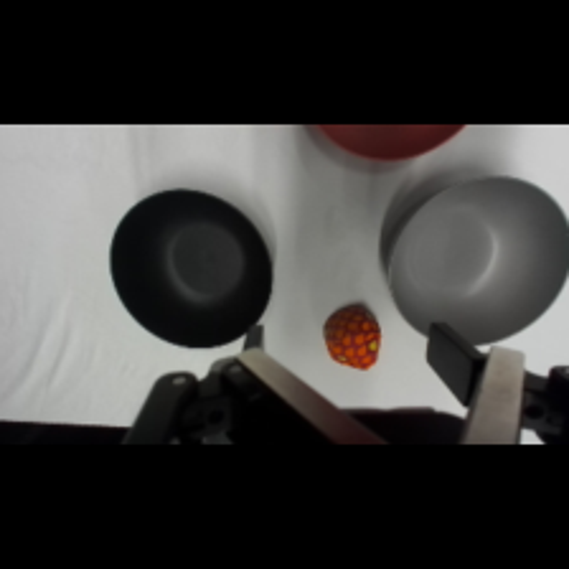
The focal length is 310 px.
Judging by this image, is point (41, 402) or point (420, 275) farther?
point (41, 402)

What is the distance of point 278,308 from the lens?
1.322 feet

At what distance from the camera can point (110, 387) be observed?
453 mm

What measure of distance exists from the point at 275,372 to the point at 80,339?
0.440m

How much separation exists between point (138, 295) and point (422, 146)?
0.356 metres

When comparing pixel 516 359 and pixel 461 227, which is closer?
pixel 516 359

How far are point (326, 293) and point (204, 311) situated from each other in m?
0.158

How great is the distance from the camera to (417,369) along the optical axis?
0.421 metres

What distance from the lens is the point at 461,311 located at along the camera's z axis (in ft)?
1.235

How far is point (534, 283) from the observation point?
1.131ft

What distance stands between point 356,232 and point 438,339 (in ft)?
0.818

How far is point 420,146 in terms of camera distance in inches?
12.77

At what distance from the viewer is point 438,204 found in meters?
0.352

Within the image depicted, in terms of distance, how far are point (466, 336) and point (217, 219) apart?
1.055 ft

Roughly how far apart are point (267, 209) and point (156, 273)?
158 millimetres

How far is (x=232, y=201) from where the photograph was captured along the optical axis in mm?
364

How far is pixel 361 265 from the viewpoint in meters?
0.380

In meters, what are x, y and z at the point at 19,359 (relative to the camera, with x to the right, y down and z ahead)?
(-0.385, 0.103, 0.444)

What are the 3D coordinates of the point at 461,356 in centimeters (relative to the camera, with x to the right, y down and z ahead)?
(6.8, 2.7, 12.0)

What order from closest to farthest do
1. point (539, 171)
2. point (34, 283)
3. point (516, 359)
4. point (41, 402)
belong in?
1. point (516, 359)
2. point (539, 171)
3. point (34, 283)
4. point (41, 402)

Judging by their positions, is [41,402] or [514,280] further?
[41,402]

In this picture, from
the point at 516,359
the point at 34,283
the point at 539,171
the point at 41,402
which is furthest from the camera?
the point at 41,402

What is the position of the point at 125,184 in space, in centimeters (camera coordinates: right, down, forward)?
(-18.9, -12.4, 36.3)
